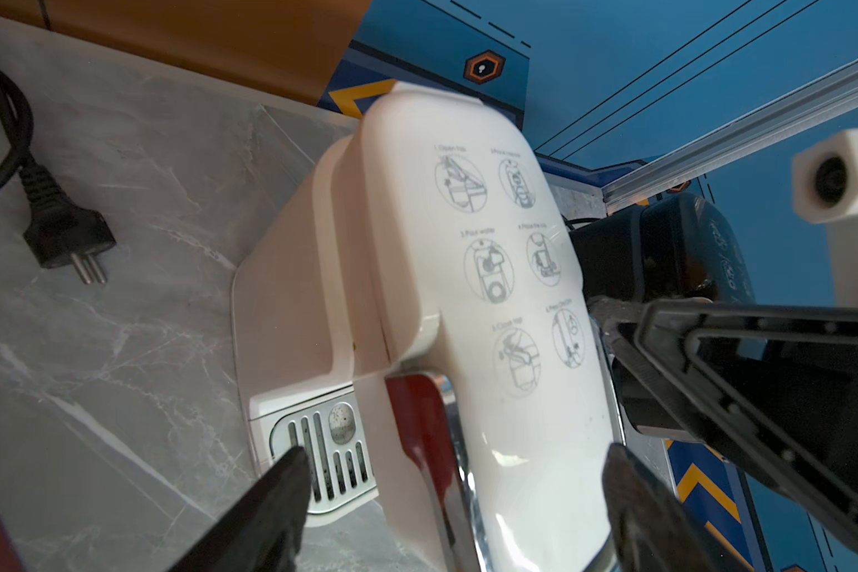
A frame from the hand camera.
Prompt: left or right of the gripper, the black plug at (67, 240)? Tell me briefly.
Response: Left!

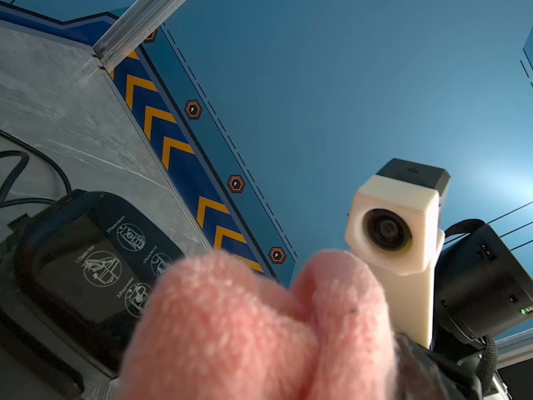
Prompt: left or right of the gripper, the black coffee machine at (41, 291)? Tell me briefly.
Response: Left!

